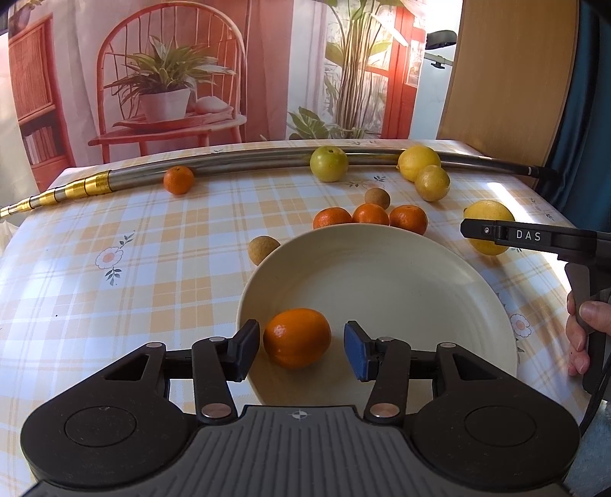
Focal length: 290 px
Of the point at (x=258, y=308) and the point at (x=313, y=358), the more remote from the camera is the point at (x=258, y=308).
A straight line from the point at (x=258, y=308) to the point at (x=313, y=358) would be five centimetres long.
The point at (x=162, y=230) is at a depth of twenty-seven centimetres.
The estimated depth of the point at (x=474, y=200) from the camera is thirty-six centimetres.
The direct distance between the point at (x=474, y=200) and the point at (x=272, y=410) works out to forty-two centimetres.
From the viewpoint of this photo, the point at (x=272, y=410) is six centimetres away.
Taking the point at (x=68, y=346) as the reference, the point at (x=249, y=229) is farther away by twelve centimetres.
